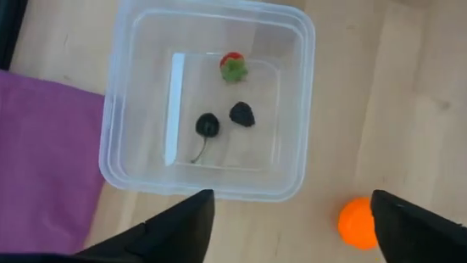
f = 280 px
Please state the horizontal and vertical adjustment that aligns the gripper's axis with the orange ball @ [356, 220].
7.7 cm right and 10.0 cm down, roughly.
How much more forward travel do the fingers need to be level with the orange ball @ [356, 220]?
14.0 cm ahead.
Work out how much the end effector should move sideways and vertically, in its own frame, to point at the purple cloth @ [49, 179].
Move 23.0 cm left and 6.0 cm down.
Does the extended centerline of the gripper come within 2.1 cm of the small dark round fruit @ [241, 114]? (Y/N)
N
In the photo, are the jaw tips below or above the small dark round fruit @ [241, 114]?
The jaw tips appear below the small dark round fruit @ [241, 114] in the photo.
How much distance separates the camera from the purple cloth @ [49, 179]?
Somewhere near 27.1 cm.
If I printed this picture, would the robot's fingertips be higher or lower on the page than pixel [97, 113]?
In the picture, the robot's fingertips appear lower than pixel [97, 113].
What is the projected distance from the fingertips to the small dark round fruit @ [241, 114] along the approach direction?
17.8 cm.
